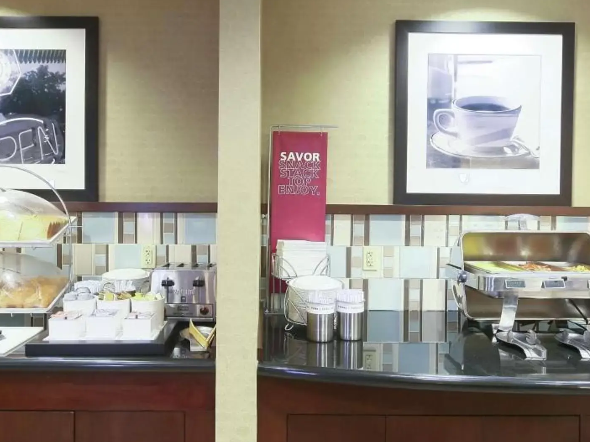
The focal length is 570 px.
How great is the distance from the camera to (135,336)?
2.06 m

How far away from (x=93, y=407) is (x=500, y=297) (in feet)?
5.48

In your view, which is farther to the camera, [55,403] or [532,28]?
[532,28]

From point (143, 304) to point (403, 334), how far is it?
1120mm

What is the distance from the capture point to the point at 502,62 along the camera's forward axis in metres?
2.98

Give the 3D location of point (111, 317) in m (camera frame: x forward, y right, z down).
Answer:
(2.04, -0.69, 0.36)

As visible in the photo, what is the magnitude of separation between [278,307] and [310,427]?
822mm

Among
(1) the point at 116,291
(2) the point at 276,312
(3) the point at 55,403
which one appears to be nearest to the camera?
(3) the point at 55,403

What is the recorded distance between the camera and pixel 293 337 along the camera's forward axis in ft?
7.76

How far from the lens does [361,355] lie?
7.01 feet

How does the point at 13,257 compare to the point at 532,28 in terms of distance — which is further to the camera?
the point at 532,28

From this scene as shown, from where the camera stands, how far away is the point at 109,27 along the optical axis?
2.76m

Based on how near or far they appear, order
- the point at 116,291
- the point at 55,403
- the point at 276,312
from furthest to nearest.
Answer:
the point at 276,312, the point at 116,291, the point at 55,403

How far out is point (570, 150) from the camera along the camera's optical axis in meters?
3.04

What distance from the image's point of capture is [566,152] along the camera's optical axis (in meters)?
3.04

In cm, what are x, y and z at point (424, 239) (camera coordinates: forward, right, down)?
(296, 63, 9)

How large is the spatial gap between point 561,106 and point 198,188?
6.14ft

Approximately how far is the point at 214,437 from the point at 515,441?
1.06 metres

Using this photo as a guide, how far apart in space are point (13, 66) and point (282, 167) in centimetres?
145

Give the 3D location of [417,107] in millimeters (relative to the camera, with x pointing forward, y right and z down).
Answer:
(2942, 596, -573)

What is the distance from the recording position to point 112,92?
109 inches

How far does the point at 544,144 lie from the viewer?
3.03 metres

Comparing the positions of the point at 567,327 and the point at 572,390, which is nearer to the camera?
the point at 572,390
